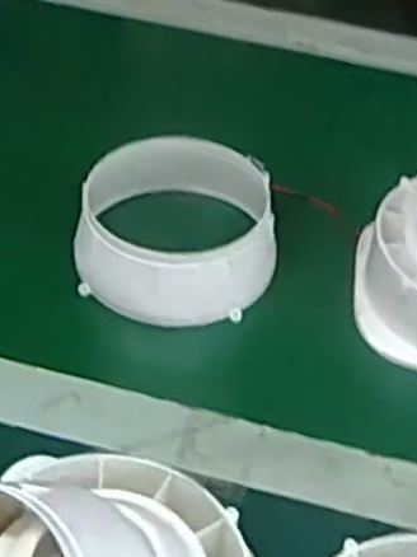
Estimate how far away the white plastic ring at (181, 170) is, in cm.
56.6
